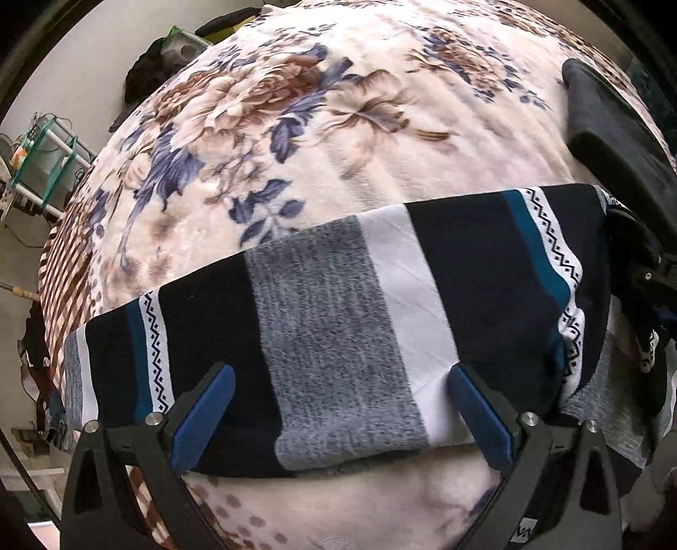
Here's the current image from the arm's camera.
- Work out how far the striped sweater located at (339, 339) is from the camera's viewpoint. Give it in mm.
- About 132 millimetres
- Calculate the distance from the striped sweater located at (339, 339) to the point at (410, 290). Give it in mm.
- About 45 millimetres
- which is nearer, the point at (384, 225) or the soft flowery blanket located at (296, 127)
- The point at (384, 225)
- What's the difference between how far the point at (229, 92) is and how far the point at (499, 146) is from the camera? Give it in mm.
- About 60 millimetres
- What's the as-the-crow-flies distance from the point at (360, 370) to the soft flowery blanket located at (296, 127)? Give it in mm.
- About 202 millimetres
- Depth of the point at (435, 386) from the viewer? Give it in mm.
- About 117 millimetres
